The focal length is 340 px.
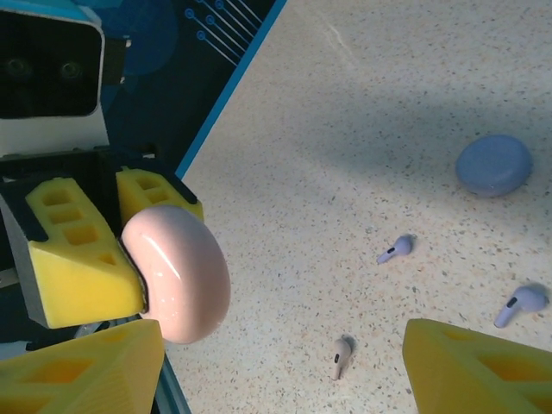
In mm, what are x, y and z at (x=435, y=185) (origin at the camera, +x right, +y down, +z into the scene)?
(138, -21, 293)

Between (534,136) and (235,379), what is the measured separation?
0.356 m

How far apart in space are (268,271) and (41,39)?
314 millimetres

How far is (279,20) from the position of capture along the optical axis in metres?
0.667

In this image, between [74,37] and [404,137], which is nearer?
[74,37]

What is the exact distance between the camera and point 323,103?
0.456 metres

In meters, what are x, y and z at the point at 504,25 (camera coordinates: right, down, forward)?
(0.211, -0.172, 0.310)

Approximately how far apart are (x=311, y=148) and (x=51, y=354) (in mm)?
389

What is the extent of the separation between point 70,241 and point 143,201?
0.035 metres

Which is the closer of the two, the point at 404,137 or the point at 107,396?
the point at 107,396

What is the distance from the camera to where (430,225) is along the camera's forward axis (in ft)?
0.925

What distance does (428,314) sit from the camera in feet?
0.838

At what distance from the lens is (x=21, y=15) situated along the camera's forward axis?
0.382 feet

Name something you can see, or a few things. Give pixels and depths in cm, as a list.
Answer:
- blue-purple case [493, 164]: 24.6 cm
- pinkish earbud [341, 354]: 28.2 cm

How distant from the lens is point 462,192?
274 millimetres

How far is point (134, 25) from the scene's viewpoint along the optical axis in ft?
2.038

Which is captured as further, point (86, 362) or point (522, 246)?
point (522, 246)

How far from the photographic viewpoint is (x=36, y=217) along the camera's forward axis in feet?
0.382
